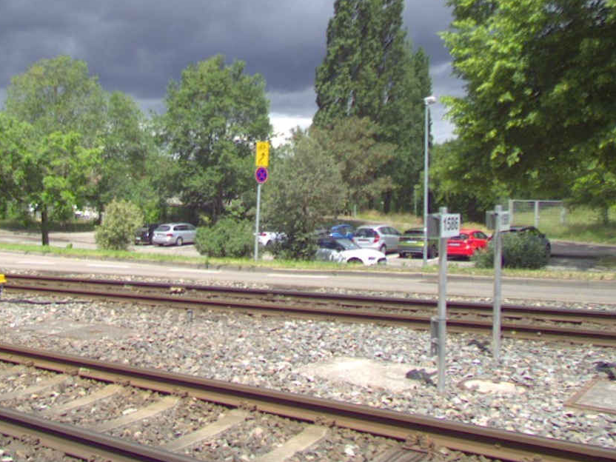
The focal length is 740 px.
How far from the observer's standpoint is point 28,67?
61251mm

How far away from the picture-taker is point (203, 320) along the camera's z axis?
9.33 m

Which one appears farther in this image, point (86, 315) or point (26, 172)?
point (26, 172)

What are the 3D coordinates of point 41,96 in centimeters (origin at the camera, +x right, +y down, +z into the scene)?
(-2288, -1127, 6047)

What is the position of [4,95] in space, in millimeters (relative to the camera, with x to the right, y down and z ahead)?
(-26768, -11684, 61722)

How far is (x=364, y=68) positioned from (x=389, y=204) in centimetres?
1881

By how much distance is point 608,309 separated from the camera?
10.2m

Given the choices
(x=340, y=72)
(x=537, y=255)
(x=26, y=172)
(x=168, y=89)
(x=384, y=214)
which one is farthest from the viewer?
(x=384, y=214)

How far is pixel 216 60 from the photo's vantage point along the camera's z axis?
53.3 meters

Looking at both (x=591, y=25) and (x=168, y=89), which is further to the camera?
(x=168, y=89)

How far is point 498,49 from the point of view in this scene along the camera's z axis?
15.3m

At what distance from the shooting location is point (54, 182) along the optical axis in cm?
3788

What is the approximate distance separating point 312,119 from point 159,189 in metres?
16.1

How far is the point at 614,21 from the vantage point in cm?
1552

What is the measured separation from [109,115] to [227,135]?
1477 cm

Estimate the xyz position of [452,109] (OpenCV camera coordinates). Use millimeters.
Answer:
(3052, -2591, 16959)

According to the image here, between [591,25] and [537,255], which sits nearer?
[591,25]

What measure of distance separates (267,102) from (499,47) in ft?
129

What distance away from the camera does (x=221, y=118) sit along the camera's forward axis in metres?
51.8

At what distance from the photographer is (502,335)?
23.9 ft

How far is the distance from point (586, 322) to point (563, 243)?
36744 mm

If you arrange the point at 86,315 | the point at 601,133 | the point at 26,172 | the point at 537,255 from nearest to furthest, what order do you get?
the point at 86,315, the point at 601,133, the point at 537,255, the point at 26,172

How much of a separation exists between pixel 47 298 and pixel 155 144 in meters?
45.0
